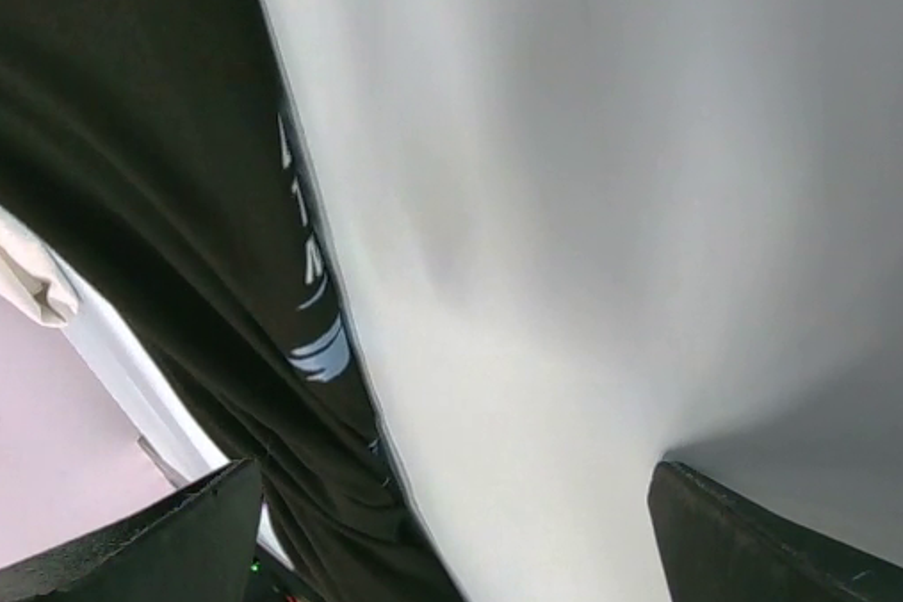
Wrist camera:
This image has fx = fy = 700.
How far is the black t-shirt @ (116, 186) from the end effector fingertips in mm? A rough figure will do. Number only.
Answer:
124
